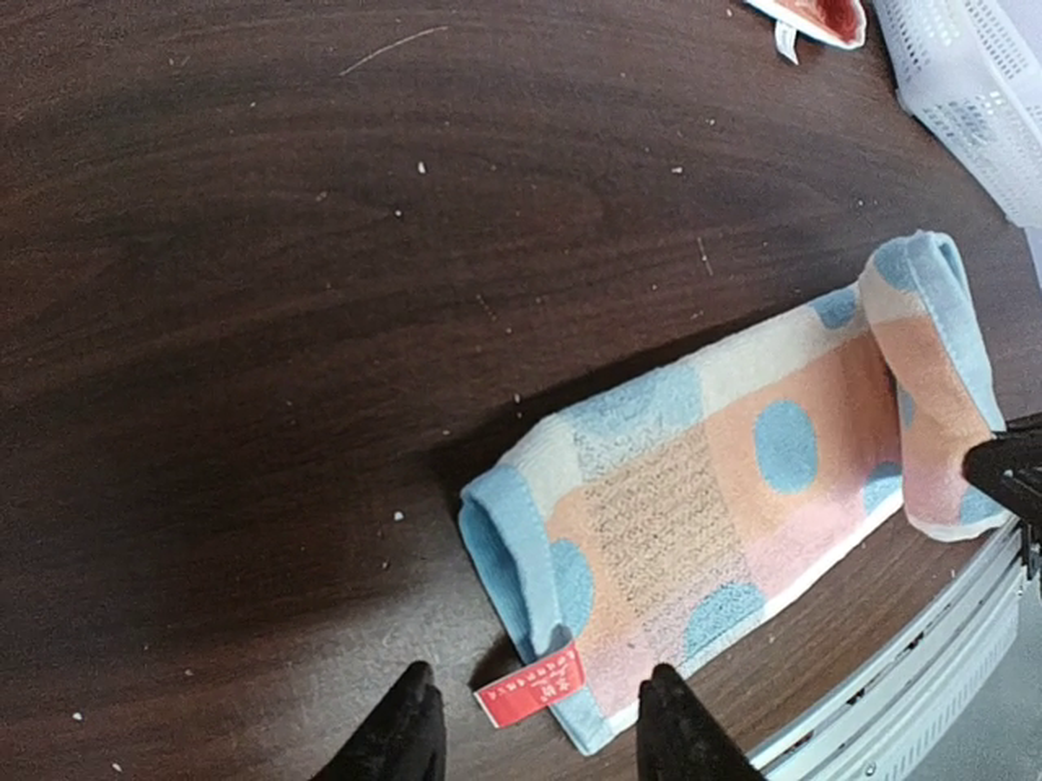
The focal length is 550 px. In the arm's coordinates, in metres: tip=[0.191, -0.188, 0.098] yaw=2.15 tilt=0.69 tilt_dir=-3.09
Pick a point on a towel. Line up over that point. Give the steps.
Towel: at (660, 516)
Where the gripper would land: (437, 600)
Gap right in the picture ≈ 0.084 m
Gap up in the picture ≈ 0.028 m
Picture right, in the arm's axes = (cos(yaw), sin(yaw)) = (cos(2.15), sin(2.15)) = (-0.547, 0.837)
Picture up, in the arm's axes = (-sin(yaw), cos(yaw)) = (-0.837, -0.547)
Move = gap right · picture right + gap up · picture up = 0.084 · (-0.547, 0.837) + 0.028 · (-0.837, -0.547) = (-0.069, 0.055) m
New position = tip + move = (0.191, -0.188) + (-0.069, 0.055) = (0.122, -0.133) m
Distance to move = √((-0.069)² + 0.055²) = 0.088 m
Already lined up (within 0.02 m)? 0.088 ≥ 0.02, so no
